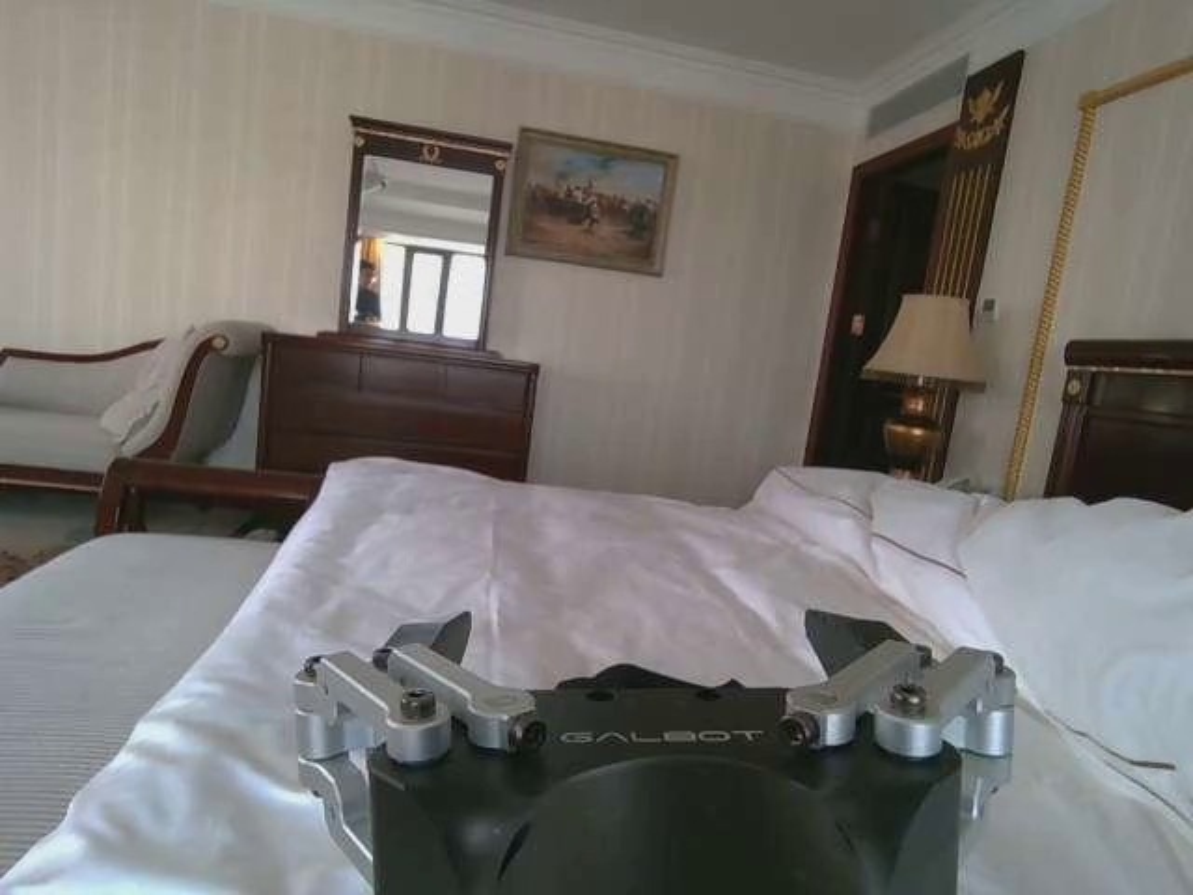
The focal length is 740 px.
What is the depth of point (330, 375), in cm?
307.6
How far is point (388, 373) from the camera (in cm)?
312.1
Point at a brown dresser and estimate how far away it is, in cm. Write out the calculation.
Position in the image: (342, 396)
Edge pixels: (262, 399), (532, 415)
Apparent size = sqrt((532 - 262)**2 + (415 - 399)**2) = 270 px
Physical size ~ 112.8 cm
Depth = focal length * physical size / apparent size = 740 * 112.8 / 270 = 309.2 cm
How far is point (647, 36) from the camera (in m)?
3.489
